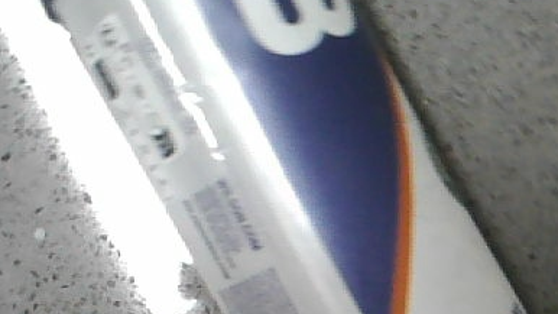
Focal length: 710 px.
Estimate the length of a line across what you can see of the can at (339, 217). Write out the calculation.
Actual span ~ 6.7 cm
Edge pixels: (210, 288), (435, 166)
Apparent span = sqrt((435 - 210)**2 + (288 - 166)**2) = 256 px
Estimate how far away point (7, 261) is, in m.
0.232
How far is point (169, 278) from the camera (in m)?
0.237
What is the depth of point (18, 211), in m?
0.233
